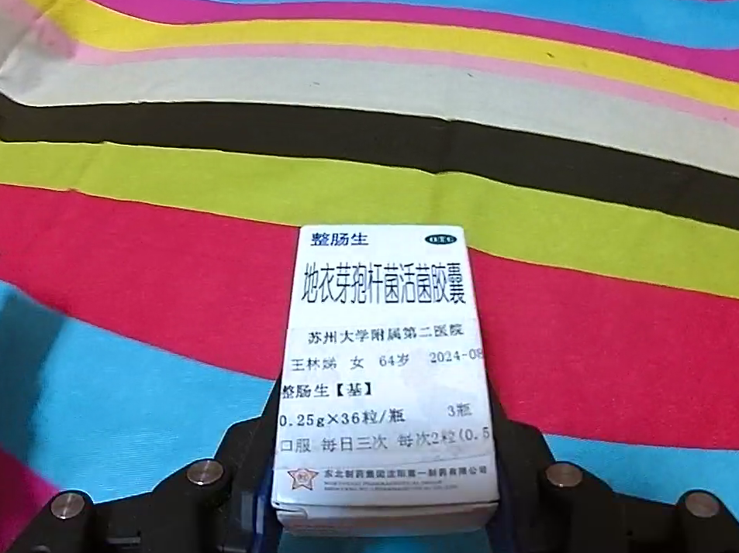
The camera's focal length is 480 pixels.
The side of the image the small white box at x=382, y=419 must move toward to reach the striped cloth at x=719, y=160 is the right.
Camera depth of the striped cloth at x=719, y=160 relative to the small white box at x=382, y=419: farther.
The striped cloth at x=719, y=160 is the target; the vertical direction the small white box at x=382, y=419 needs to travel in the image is up.
